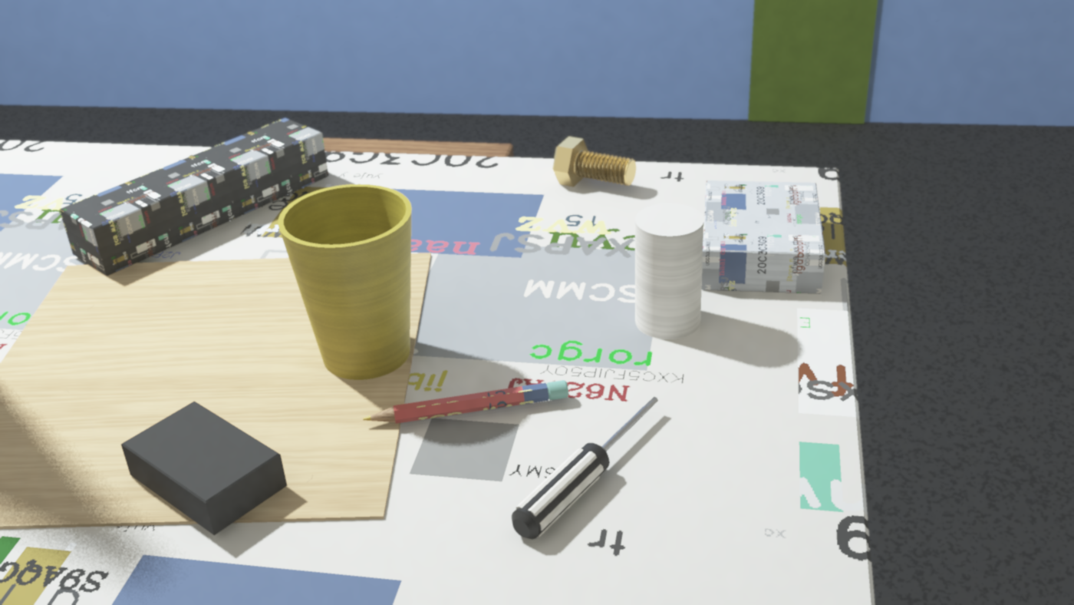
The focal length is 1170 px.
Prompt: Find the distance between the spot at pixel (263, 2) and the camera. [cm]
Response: 302.0

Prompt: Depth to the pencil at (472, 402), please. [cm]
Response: 63.5

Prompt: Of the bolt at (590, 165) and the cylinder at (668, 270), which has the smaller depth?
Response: cylinder

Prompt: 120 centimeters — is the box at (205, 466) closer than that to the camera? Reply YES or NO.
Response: YES

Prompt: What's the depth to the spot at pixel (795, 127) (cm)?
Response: 292.9

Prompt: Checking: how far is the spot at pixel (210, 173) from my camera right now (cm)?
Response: 82.6

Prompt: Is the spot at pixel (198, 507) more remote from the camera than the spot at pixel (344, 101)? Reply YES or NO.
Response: NO

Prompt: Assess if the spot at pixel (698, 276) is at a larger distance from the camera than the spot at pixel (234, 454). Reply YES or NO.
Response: YES

